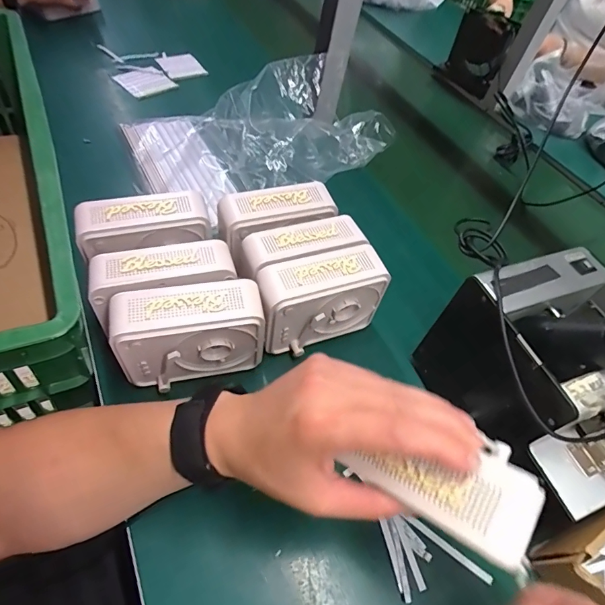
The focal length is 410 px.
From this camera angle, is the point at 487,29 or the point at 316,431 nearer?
the point at 316,431

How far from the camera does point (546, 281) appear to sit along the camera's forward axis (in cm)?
33.1

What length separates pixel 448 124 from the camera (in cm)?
100.3

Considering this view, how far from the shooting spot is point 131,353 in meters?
0.339

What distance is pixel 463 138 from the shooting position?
3.211 feet

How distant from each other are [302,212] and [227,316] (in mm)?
152

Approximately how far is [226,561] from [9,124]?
863mm

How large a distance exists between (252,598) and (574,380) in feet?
0.928

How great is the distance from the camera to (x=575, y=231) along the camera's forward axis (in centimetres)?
68.0

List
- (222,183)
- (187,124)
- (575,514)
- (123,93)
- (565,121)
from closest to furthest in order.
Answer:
(575,514), (222,183), (187,124), (123,93), (565,121)

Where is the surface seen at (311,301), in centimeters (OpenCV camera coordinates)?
(0.8, -0.1, 37.0)

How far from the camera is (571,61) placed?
108.8 cm

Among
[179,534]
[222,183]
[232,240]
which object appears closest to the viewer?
[179,534]

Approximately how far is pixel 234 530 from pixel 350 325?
0.724ft

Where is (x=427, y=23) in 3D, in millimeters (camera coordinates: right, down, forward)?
(378, -845, 1231)

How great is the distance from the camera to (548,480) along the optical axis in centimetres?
30.3

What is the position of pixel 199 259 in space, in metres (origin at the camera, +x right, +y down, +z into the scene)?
(-0.093, -0.039, 0.367)

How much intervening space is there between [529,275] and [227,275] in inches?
10.05

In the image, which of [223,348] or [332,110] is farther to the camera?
[332,110]

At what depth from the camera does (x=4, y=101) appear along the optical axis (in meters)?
0.737

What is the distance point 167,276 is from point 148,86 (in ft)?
1.808

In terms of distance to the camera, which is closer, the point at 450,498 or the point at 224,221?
the point at 450,498

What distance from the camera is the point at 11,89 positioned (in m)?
0.709
